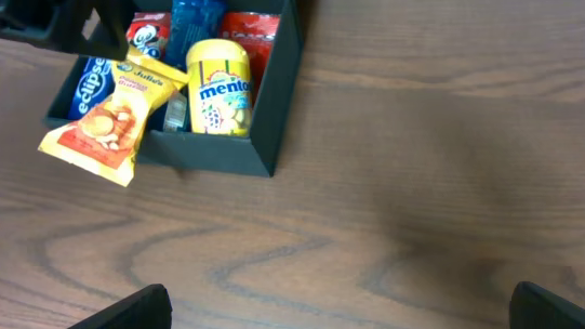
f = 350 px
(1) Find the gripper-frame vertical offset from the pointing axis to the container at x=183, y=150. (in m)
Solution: down by 0.037 m
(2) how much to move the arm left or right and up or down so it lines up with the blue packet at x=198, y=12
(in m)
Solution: left by 0.146 m; up by 0.082 m
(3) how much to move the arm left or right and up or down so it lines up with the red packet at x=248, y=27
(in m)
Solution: left by 0.098 m; up by 0.066 m
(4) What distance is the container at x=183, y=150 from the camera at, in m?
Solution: 0.324 m
